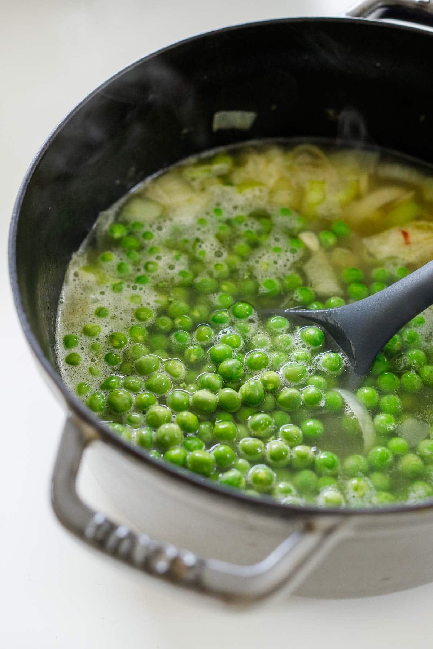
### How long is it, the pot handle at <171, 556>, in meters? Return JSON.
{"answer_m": 0.084}

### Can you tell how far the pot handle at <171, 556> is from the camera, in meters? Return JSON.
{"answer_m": 0.308}

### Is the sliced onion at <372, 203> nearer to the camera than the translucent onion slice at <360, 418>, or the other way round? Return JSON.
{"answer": "translucent onion slice"}

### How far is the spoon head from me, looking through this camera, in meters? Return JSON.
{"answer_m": 0.442}

